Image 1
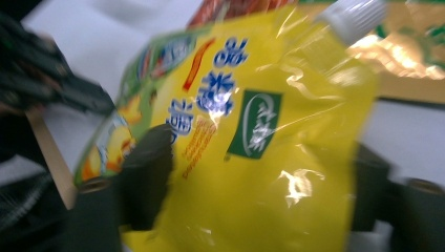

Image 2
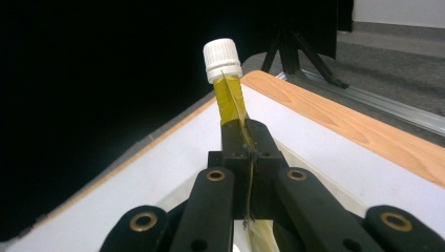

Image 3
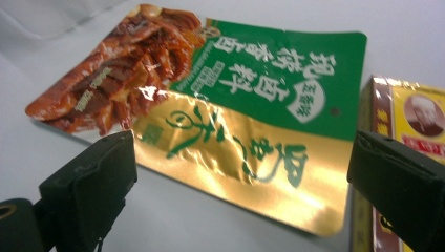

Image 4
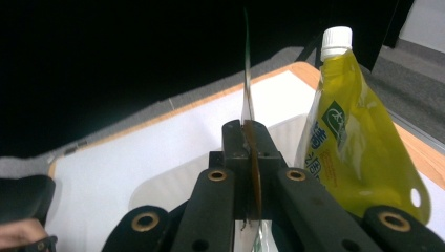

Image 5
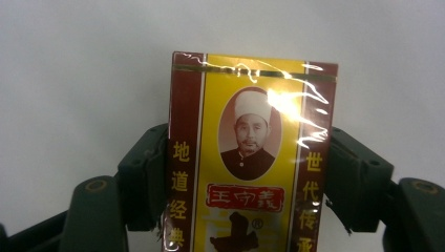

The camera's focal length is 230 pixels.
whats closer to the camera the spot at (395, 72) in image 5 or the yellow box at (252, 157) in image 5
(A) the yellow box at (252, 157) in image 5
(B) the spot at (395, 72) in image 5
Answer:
(A) the yellow box at (252, 157) in image 5
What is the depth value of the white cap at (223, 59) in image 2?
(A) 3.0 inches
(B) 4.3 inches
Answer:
(B) 4.3 inches
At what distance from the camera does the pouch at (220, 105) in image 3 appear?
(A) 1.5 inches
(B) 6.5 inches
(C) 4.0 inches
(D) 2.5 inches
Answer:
(B) 6.5 inches
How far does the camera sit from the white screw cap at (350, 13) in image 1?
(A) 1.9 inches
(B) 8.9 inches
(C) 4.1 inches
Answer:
(C) 4.1 inches
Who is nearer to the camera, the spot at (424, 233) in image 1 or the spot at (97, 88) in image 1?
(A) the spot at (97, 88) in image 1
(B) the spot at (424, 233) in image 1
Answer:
(B) the spot at (424, 233) in image 1
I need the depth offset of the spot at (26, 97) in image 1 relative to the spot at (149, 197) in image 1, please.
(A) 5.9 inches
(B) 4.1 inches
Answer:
(B) 4.1 inches
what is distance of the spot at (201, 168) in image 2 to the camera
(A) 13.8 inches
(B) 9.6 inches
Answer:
(A) 13.8 inches
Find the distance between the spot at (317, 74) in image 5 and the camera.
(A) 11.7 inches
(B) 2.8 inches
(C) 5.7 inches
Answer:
(B) 2.8 inches
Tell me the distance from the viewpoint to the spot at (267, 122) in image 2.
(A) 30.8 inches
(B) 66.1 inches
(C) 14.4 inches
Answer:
(C) 14.4 inches
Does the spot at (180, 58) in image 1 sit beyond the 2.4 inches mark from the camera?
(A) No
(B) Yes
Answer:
(B) Yes
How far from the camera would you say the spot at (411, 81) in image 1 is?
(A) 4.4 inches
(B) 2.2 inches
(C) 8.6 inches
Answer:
(A) 4.4 inches
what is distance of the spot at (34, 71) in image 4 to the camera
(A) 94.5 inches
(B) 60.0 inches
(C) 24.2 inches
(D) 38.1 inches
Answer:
(D) 38.1 inches
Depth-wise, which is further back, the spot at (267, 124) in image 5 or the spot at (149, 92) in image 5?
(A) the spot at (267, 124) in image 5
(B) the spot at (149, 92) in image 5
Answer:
(B) the spot at (149, 92) in image 5
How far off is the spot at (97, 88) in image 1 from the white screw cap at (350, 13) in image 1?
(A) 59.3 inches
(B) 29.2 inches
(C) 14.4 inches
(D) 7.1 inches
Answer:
(D) 7.1 inches
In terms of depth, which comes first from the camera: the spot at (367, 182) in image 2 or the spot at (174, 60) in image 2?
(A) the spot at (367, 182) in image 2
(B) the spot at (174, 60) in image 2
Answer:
(A) the spot at (367, 182) in image 2
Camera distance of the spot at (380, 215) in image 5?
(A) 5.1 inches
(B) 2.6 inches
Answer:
(B) 2.6 inches
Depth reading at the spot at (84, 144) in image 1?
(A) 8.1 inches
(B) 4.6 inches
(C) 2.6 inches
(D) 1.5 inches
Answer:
(A) 8.1 inches
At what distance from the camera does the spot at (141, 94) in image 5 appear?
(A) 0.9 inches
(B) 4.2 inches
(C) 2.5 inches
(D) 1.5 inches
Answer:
(B) 4.2 inches
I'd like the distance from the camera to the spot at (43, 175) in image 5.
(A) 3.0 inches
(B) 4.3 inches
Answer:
(B) 4.3 inches
